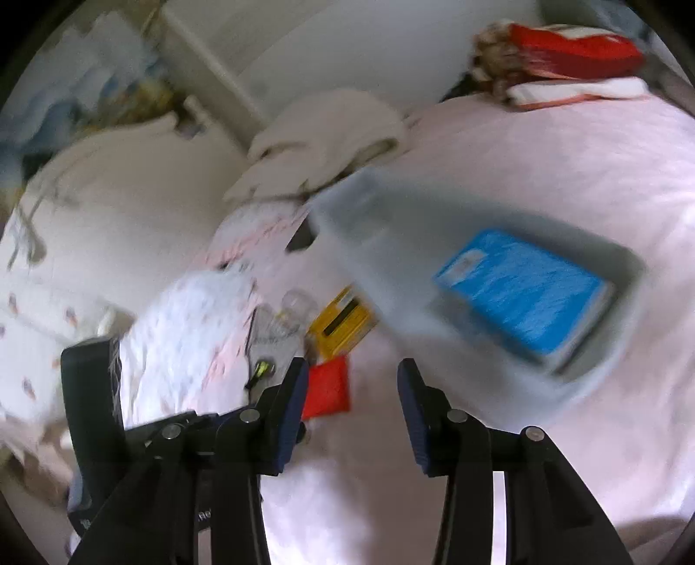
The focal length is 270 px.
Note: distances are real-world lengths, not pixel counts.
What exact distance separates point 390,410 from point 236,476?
0.191 meters

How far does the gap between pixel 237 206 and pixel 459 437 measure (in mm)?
930

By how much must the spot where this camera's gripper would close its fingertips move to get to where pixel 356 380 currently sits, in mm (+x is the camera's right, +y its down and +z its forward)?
(3, 51, 138)

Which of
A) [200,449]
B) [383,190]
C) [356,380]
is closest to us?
[200,449]

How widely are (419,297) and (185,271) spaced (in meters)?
0.796

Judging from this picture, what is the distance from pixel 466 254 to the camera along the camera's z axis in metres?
0.176

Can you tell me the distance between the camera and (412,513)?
0.488 feet

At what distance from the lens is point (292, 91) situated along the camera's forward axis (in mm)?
920

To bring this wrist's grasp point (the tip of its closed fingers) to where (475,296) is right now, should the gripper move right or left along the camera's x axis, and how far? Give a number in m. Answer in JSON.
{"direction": "right", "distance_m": 0.074}

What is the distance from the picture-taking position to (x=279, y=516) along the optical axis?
7.68 inches

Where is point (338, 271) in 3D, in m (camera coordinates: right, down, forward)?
(-0.023, -0.039, 0.419)

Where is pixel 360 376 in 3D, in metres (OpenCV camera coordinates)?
(0.008, 0.083, 0.268)

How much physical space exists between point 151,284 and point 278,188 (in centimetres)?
49.3

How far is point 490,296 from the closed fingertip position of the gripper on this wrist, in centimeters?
9.1

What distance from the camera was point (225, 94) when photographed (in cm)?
90.3

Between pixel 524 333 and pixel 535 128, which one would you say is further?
pixel 535 128

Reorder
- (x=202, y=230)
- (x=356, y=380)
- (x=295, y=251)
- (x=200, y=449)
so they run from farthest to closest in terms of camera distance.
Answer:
(x=202, y=230)
(x=295, y=251)
(x=356, y=380)
(x=200, y=449)

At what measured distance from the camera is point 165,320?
0.514 meters

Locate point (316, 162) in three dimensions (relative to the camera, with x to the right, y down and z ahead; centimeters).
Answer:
(-10.0, -36.9, 66.8)

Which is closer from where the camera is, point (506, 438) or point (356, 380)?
point (506, 438)

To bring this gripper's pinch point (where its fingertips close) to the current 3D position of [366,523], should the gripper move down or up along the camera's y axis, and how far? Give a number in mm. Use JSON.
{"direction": "down", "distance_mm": 149}

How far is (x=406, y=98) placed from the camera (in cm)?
90.0

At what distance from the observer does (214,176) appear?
95.0cm

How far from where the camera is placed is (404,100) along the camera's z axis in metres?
0.907

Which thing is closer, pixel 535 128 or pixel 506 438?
pixel 506 438

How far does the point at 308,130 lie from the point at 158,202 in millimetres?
569

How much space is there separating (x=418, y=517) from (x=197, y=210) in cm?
106.9
